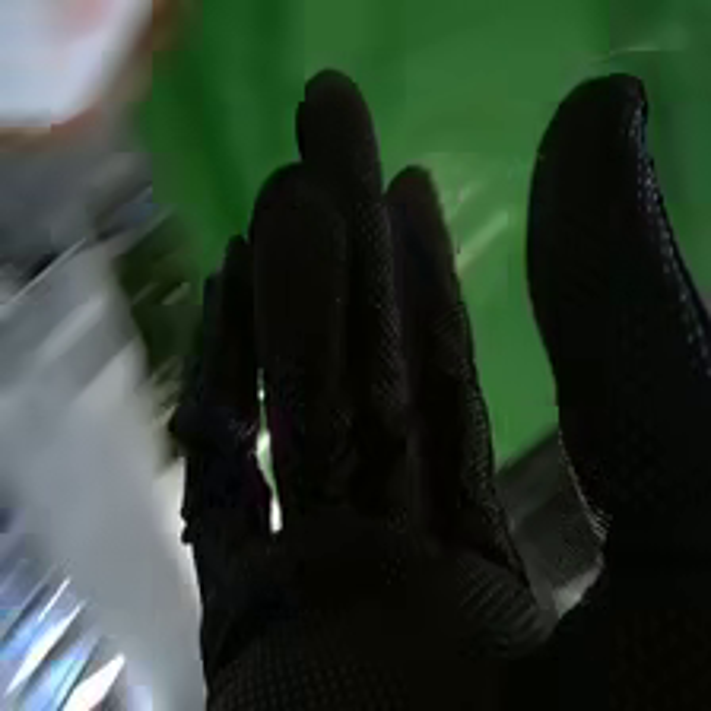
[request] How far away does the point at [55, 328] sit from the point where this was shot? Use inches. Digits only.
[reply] 89.4
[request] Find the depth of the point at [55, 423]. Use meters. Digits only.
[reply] 2.419
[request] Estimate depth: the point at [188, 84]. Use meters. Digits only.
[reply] 1.220
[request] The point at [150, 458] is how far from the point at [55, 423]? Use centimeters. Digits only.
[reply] 60.4
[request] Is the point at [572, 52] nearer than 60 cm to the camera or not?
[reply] no
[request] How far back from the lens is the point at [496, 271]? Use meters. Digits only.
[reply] 1.280
